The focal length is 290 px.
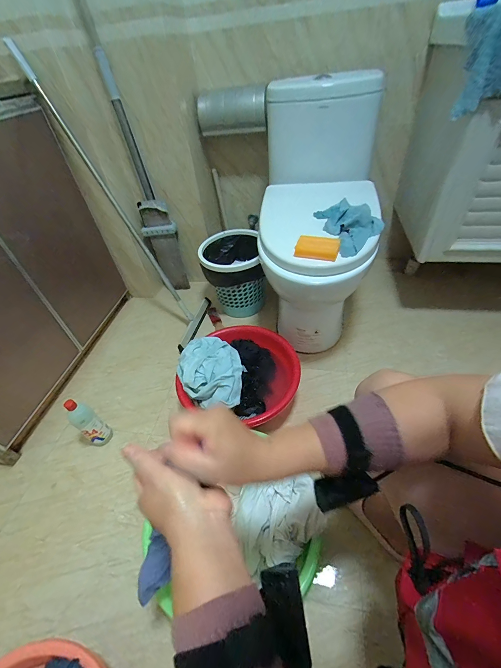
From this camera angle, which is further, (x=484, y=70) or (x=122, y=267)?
(x=122, y=267)

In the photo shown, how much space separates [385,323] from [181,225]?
88.1 centimetres

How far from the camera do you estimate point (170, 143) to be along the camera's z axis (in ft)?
3.193

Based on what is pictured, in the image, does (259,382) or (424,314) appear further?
(424,314)

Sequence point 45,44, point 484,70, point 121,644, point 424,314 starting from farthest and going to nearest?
point 424,314
point 45,44
point 121,644
point 484,70

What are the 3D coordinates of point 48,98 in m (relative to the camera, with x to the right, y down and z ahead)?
(-0.564, -0.656, 0.809)

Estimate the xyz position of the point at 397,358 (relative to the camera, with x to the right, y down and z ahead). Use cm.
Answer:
(50.7, 8.5, 100.1)

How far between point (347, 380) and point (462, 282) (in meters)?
0.563

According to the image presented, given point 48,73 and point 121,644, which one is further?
point 48,73

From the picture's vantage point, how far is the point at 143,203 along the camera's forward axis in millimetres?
1096

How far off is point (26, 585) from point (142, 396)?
498mm

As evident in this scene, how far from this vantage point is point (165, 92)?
88.0cm

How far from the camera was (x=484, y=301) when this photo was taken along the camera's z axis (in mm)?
1093

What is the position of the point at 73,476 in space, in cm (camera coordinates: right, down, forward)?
(-48.7, 39.3, 79.8)

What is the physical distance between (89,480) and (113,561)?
0.212 metres

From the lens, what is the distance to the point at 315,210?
2.752 feet

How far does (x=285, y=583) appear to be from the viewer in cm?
27.5

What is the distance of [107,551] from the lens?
69.3 centimetres

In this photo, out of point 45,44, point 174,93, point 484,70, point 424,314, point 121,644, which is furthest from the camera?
point 424,314

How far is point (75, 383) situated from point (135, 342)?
0.808ft

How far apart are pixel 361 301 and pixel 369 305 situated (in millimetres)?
35

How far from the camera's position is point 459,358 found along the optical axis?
102.1cm

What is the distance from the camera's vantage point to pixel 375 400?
1.065ft
